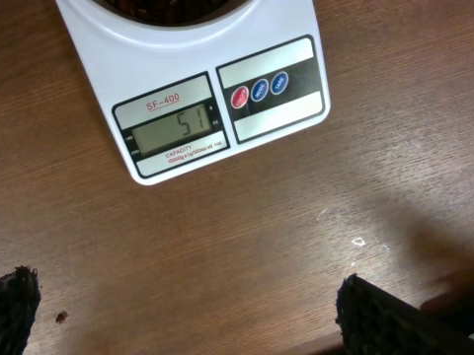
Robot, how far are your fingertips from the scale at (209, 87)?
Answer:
Distance is 153 millimetres.
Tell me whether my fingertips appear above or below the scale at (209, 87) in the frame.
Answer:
In the frame, the fingertips are below the scale at (209, 87).
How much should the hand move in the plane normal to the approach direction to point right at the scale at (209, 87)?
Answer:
Shift 11 millimetres to the right and 33 millimetres up.
